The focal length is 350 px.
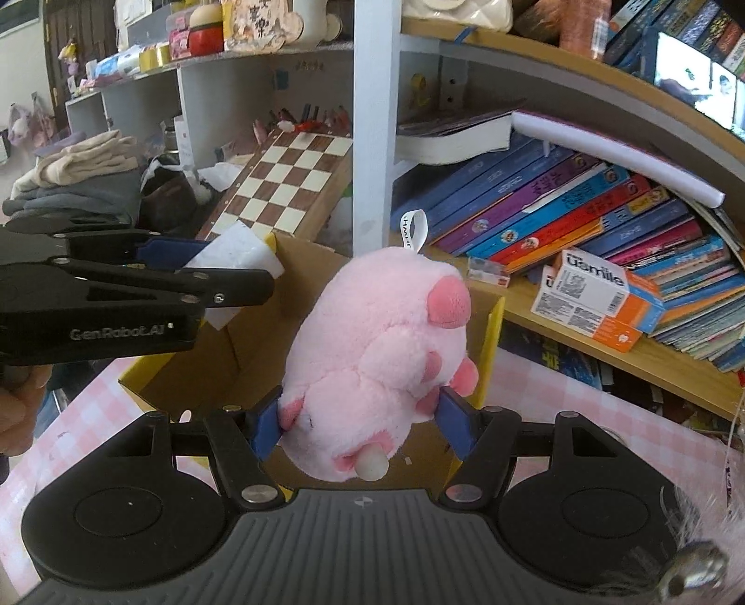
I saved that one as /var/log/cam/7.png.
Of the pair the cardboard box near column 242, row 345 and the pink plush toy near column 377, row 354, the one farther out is the cardboard box.
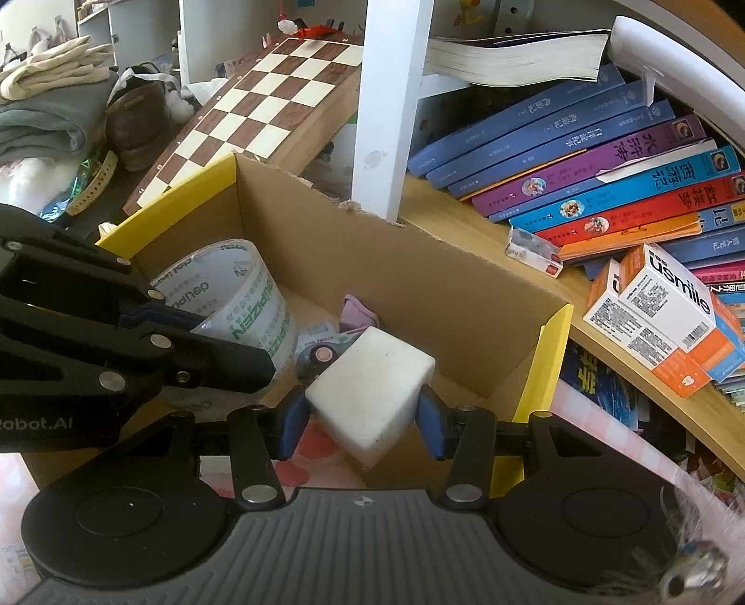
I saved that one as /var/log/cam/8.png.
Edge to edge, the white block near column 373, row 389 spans 5.1 centimeters.
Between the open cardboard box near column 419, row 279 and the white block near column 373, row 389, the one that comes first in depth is the white block.
